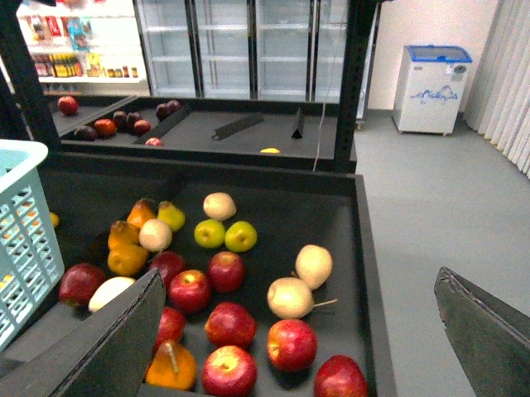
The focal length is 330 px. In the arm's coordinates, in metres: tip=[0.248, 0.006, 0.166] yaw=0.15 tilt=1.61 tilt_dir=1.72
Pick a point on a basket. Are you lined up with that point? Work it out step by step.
Basket: pixel (31, 268)
Where the gripper would land if it went straight down: below the image
Gap right in the image ≈ -0.297 m
Gap up in the image ≈ 0.234 m
Image right, in the arm's axes = (cos(yaw), sin(yaw)) = (cos(0.15), sin(0.15)) = (0.989, 0.149)
Image up, in the arm's axes = (-sin(yaw), cos(yaw)) = (-0.149, 0.989)
Move = gap right * image right + gap up * image up = -0.297 * (0.989, 0.149) + 0.234 * (-0.149, 0.989) = (-0.329, 0.187) m
Goal = tip + move = (0.248, 0.006) + (-0.329, 0.187) = (-0.081, 0.193) m
Length of the move = sqrt((-0.329)^2 + 0.187^2) = 0.378 m
Lined up (within 0.02 m)? 0.378 >= 0.02, so no
